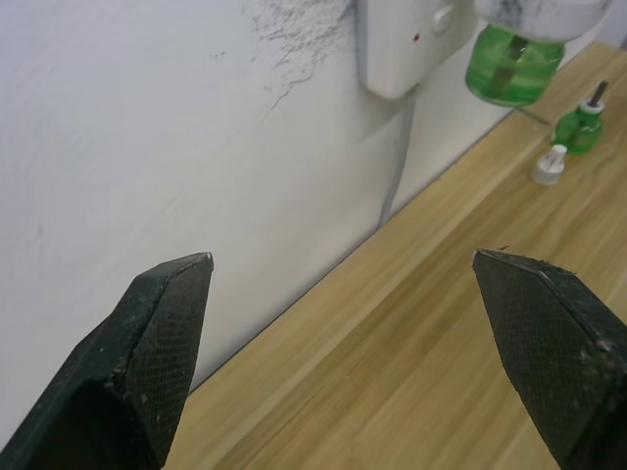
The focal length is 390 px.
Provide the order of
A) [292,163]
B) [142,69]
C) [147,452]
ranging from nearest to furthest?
[147,452] < [142,69] < [292,163]

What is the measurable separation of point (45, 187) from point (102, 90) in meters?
0.05

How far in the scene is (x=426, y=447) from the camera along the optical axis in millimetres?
273

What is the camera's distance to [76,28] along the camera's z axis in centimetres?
13.5

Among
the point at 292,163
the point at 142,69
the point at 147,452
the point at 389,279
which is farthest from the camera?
the point at 389,279

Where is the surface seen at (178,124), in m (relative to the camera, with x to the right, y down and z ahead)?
(-0.065, -0.052, 0.183)

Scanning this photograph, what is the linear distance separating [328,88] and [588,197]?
30.5cm

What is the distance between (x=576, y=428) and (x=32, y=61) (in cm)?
18.2

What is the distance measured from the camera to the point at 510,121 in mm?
453

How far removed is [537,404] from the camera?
0.248 ft

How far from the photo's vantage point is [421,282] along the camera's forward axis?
0.35m

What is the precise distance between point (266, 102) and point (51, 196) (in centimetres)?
11.3

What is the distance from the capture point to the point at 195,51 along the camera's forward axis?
16.7 centimetres

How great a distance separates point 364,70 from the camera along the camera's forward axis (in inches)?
8.64

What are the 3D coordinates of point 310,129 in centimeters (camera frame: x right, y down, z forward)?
(-0.3, -6.6, 24.4)

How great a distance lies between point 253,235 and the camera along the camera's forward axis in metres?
0.27

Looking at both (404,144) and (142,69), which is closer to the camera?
(142,69)

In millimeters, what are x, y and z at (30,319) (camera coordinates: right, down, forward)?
(-142, 43, 190)

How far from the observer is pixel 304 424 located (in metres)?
0.29

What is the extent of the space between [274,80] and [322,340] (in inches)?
8.28

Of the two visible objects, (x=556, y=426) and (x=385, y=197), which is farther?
(x=385, y=197)

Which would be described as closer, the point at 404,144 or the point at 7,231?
the point at 7,231

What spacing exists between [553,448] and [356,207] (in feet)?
0.91
